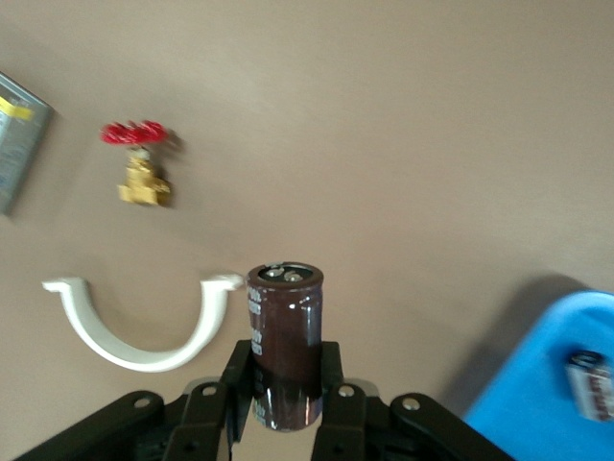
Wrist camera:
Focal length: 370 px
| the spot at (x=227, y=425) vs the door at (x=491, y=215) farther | Not in this picture. |
| capacitor position in the image | (x=286, y=346) |
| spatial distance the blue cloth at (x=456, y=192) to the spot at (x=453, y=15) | Blue cloth not visible. |
| the spot at (x=457, y=41) observed depth | 29 centimetres. |
| can see the white curved clip | Yes. |
| camera depth of the spot at (x=519, y=163) | 30 centimetres. |
